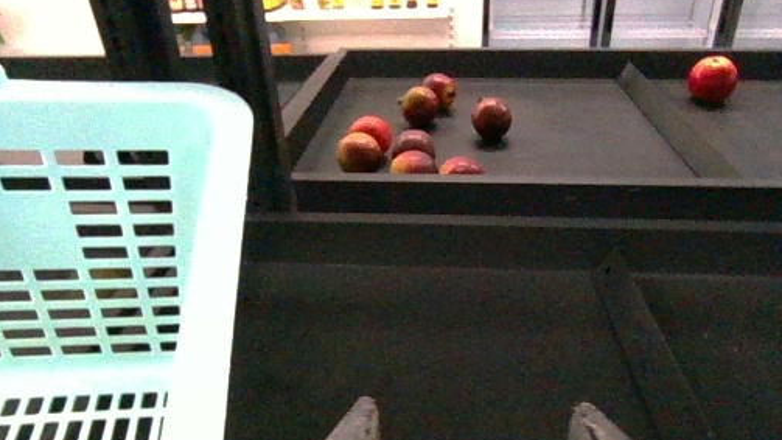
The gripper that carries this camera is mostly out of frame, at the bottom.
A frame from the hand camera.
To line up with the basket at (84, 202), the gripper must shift left.
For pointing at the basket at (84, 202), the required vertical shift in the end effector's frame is down.
